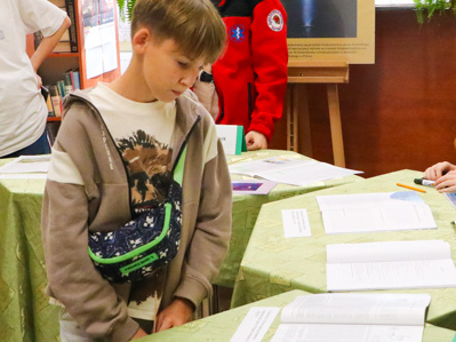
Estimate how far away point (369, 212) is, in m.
2.17
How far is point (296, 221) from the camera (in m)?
2.12
